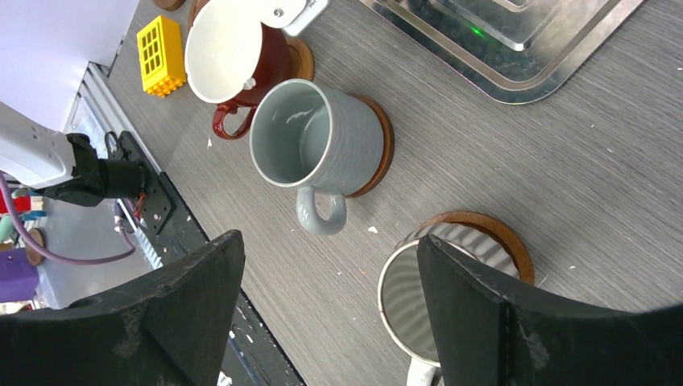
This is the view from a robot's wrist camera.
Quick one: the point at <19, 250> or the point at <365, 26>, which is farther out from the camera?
the point at <19, 250>
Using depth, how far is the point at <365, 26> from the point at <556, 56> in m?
0.183 metres
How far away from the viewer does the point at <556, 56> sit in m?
0.270 metres
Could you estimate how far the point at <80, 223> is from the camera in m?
0.703 metres
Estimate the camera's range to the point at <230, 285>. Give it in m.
0.131 metres
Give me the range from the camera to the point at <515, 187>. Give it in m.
0.286 metres
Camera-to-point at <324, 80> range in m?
0.390 metres
